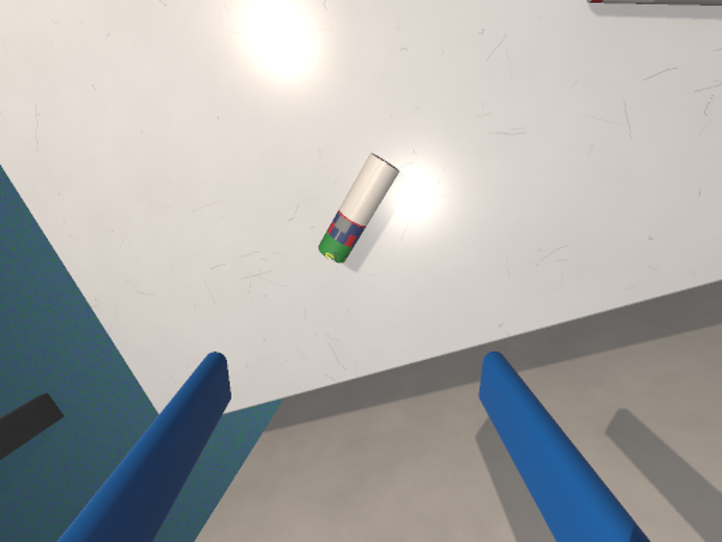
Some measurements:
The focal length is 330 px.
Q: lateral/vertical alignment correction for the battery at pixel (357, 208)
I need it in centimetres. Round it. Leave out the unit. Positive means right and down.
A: [0, -4]
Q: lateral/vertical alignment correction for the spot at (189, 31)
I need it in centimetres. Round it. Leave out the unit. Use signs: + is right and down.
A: [-11, -15]
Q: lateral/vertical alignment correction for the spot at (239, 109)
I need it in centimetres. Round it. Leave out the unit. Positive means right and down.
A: [-8, -10]
